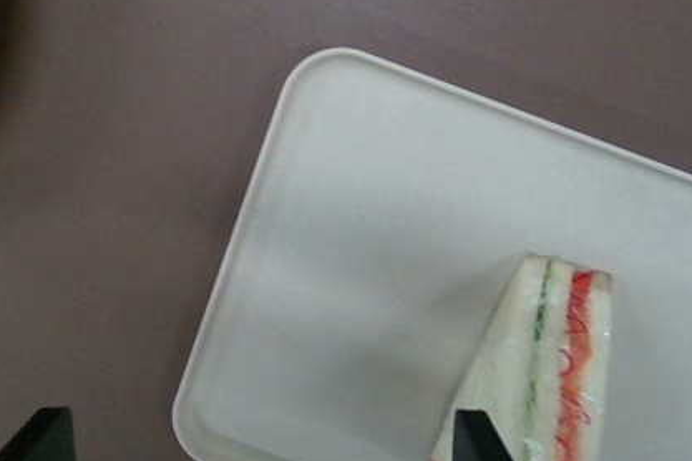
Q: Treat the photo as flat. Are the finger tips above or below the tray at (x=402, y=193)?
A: Below
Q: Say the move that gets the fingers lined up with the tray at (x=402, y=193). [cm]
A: Right by 6.1 centimetres / up by 2.9 centimetres
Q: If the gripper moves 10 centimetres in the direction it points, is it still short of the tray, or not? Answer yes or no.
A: Yes
